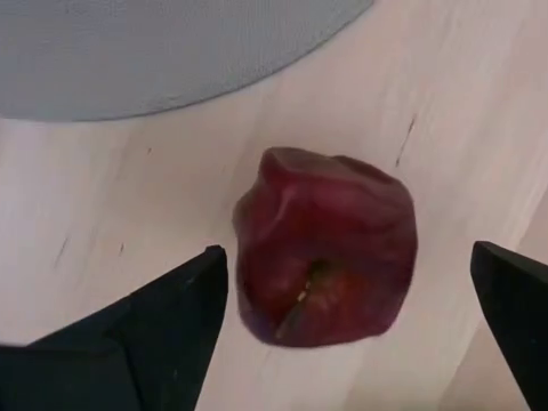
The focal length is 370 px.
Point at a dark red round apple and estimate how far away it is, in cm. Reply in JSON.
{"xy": [325, 220], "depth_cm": 9.9}
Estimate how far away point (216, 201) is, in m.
0.163
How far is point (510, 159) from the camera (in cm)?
17.4
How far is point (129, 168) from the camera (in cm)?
15.8
